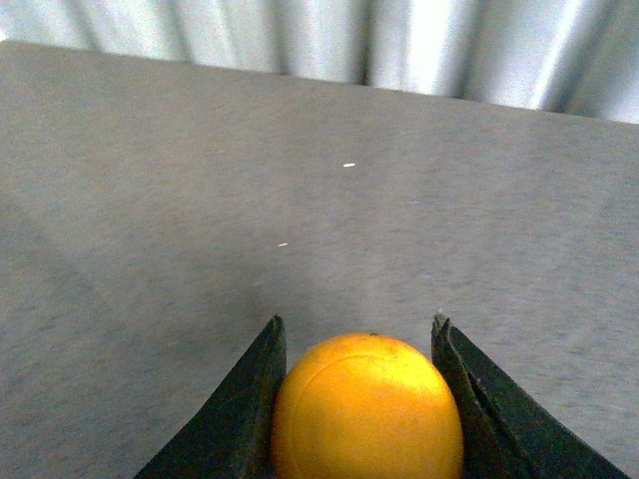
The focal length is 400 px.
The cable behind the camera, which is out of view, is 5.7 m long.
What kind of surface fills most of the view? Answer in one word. Tabletop
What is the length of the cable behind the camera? The cable behind the camera is 5.7 m long.
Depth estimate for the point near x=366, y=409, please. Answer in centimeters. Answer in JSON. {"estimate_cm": 7.2}
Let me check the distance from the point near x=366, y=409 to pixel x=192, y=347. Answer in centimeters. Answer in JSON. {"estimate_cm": 25.1}
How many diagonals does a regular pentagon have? Five diagonals
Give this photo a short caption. Gripper at a rounded orange object
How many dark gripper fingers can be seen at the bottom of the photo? Two fingers
